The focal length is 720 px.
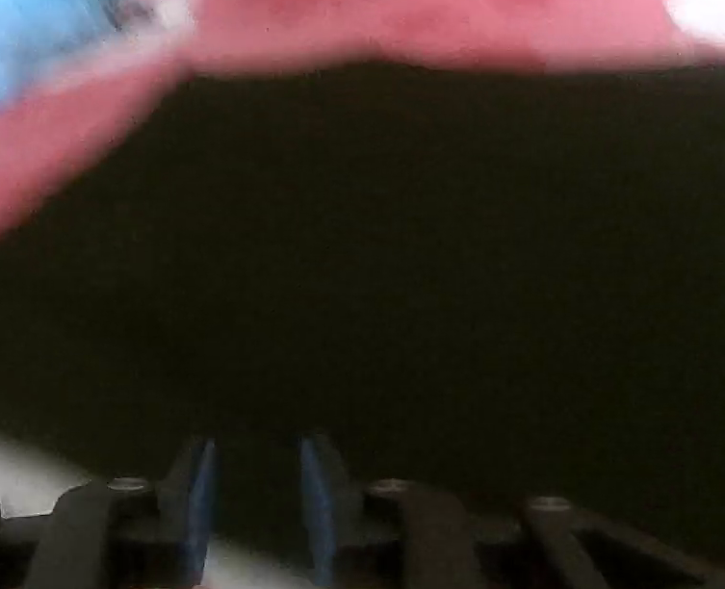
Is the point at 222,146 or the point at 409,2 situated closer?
the point at 222,146

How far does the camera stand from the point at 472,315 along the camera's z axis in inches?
9.23

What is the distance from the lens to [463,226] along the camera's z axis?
0.891 feet

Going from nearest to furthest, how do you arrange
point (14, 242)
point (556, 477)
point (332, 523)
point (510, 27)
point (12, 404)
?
1. point (332, 523)
2. point (556, 477)
3. point (12, 404)
4. point (14, 242)
5. point (510, 27)

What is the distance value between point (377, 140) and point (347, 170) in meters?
0.027

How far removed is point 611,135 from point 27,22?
55.4 cm

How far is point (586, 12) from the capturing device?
1.383 ft

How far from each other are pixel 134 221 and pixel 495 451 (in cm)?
20.6

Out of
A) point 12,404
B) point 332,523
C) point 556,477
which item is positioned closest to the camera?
point 332,523

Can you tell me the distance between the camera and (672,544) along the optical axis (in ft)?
0.518

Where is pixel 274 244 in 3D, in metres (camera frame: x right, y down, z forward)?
(-0.035, -0.020, 0.287)

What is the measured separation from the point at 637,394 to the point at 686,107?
0.171 m

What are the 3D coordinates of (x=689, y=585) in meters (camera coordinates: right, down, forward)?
(0.038, 0.032, 0.071)

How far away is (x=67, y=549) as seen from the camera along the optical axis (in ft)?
0.238

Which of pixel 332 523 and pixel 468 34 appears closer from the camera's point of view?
pixel 332 523

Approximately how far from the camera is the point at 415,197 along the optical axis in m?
0.293

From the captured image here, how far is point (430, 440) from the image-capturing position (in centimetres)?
20.0

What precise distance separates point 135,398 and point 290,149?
0.156m

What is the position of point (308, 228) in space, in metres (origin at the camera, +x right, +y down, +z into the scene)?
(-0.022, -0.027, 0.290)

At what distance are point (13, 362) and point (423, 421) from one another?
166 millimetres

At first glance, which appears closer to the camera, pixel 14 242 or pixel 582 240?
pixel 582 240

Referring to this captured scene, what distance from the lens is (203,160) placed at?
1.158ft

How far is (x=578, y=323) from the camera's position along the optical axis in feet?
0.725
